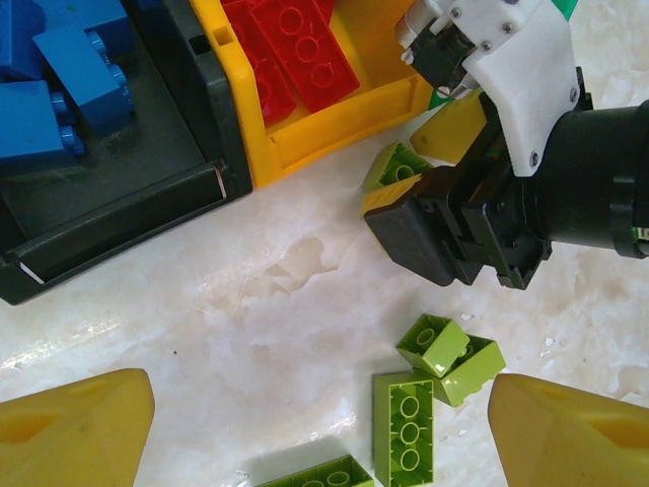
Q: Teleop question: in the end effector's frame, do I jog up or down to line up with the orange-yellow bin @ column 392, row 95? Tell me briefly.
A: Go up.
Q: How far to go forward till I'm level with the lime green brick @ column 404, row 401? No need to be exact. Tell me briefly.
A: 11 centimetres from the fingertips.
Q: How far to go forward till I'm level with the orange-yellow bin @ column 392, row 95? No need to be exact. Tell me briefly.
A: 17 centimetres from the fingertips.
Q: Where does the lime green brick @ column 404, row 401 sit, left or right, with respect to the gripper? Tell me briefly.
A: The lime green brick @ column 404, row 401? right.
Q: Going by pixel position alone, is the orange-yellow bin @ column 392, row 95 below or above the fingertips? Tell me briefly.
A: The orange-yellow bin @ column 392, row 95 appears above the fingertips in the photo.
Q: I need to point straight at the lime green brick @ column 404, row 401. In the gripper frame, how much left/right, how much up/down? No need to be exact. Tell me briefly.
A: You'd move 5 centimetres to the right and 12 centimetres down.
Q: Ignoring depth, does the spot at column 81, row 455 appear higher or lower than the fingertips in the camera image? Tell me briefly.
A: The spot at column 81, row 455 is lower in the camera image.
